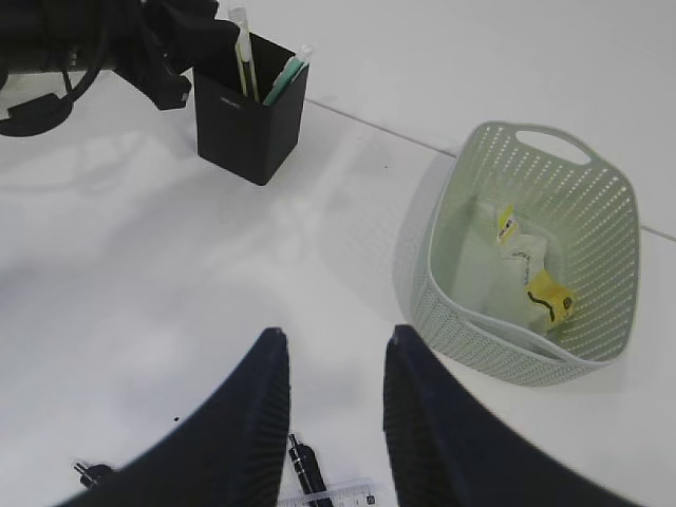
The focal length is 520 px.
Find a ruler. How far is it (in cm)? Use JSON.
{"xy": [341, 491], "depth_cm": 34.9}
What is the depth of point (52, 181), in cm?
46.1
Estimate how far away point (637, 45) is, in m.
0.742
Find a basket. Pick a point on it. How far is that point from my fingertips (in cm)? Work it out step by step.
Where the fingertips would meet: pixel (335, 341), depth ≈ 12.1 cm
Basket: pixel (576, 205), depth ≈ 48.8 cm
Forward = object depth − fingertip depth = 48.8 − 12.1 = 36.7 cm
Right of the fingertips ≈ 22.2 cm
Down from the fingertips ≈ -5.1 cm
Straight-line distance = √(forward² + right² + down²) = √(36.7² + 22.2² + (-5.1)²) = 43.2 cm
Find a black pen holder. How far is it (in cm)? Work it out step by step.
Location: (247, 137)
Edges: (196, 100), (300, 116)
Size in pixels = √((300 − 196)² + (116 − 100)²) = 105 px
Real size ≈ 9.5 cm
Depth = focal length × real size / size in pixels = 520 × 9.5 / 105 = 47.0 cm
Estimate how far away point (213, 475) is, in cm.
6.5
